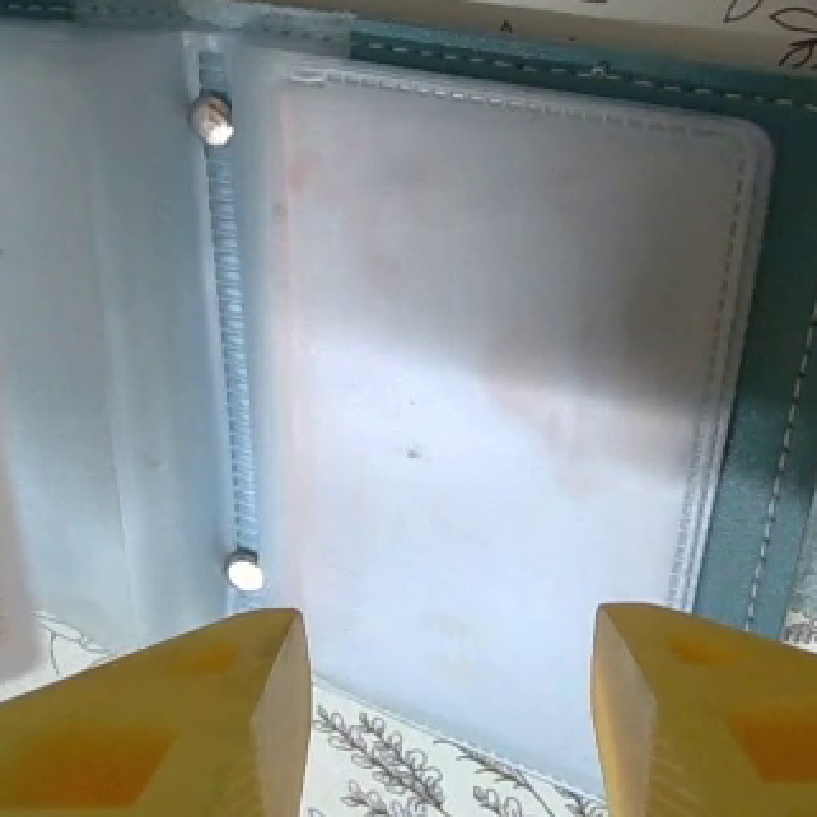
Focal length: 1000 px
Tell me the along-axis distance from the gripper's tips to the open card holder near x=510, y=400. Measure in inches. ~1.1 in
